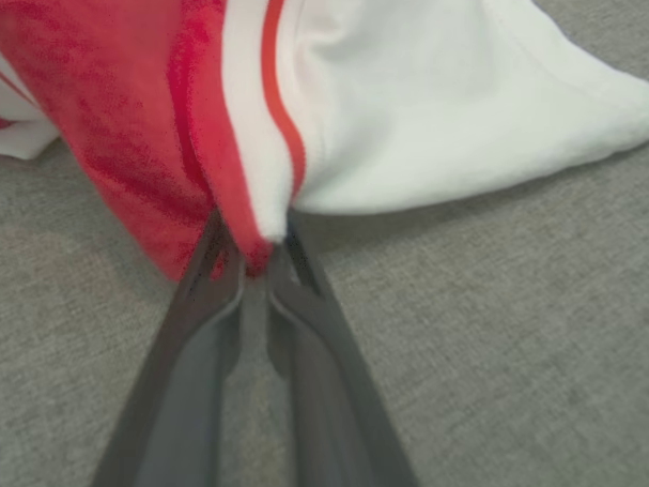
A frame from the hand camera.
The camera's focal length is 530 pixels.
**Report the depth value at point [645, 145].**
~15.8cm.

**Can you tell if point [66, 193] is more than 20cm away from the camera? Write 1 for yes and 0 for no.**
0

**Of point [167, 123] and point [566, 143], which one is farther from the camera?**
Point [566, 143].

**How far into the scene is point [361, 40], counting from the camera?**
~12.0cm.

